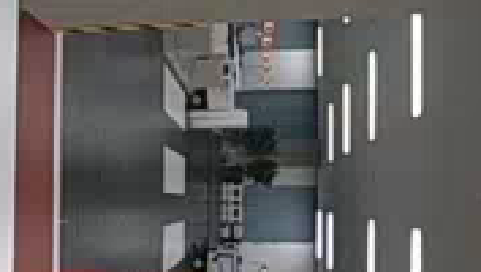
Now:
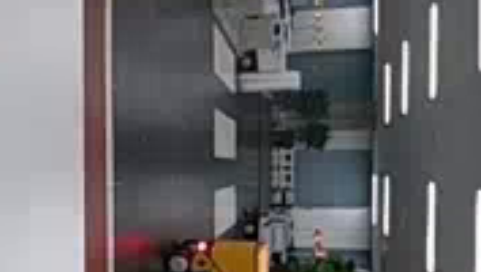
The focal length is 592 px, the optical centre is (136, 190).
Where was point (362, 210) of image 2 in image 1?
[307, 245]
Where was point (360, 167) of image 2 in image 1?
[305, 203]
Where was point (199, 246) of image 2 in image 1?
out of view
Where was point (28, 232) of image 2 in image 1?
out of view
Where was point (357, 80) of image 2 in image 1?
[302, 119]
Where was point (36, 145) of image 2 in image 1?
out of view
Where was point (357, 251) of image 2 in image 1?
out of view
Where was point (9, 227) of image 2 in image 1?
out of view
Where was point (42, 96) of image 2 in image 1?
out of view
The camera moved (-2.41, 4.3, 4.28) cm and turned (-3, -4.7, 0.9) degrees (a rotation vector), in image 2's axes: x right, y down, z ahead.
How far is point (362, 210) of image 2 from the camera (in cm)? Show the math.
Same point in image 1: (307, 245)
Lens distortion: small
With the camera's turn undone = (307, 245) rotated by (3, 4.7, -0.9) degrees = (361, 212)
Shift in y = 212 − 210 = 2 px, too small to triangulate
Depth by eye ≈ 1381.5 cm
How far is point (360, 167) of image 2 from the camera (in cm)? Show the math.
Same point in image 1: (305, 203)
Lens distortion: small
With the camera's turn undone = (305, 203) rotated by (3, 4.7, -0.9) degrees = (359, 169)
Shift in y = 169 − 167 = 2 px, too small to triangulate
Depth by eye ≈ 1380.6 cm
